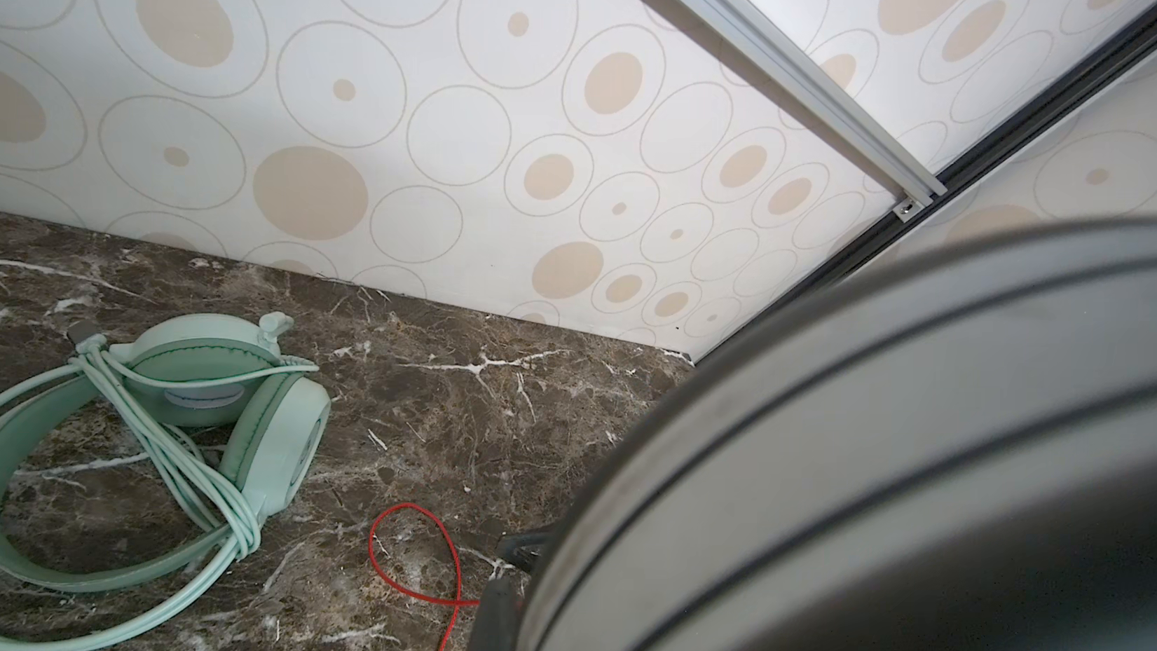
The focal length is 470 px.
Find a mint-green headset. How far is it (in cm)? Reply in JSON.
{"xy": [202, 371], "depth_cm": 33.0}
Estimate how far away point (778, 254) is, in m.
0.747
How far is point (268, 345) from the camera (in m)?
0.365
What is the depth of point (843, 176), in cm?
63.9
